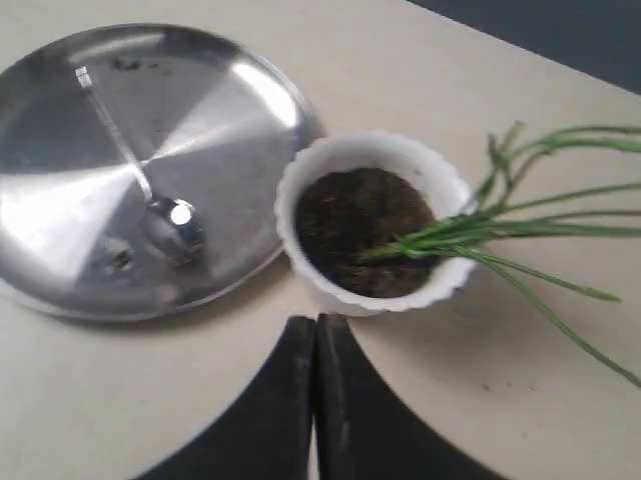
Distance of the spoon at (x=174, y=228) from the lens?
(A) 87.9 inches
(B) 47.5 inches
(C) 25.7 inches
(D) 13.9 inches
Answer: (D) 13.9 inches
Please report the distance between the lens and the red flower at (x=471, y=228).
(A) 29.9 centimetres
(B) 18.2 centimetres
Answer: (A) 29.9 centimetres
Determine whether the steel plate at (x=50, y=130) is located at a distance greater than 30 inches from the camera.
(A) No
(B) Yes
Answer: (A) No
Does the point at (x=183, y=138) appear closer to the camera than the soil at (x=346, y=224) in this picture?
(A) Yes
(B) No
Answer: (B) No
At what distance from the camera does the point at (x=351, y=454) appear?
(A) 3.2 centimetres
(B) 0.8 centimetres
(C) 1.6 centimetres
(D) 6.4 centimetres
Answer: (D) 6.4 centimetres
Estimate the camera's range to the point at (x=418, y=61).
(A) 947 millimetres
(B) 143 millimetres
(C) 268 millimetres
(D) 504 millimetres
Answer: (D) 504 millimetres
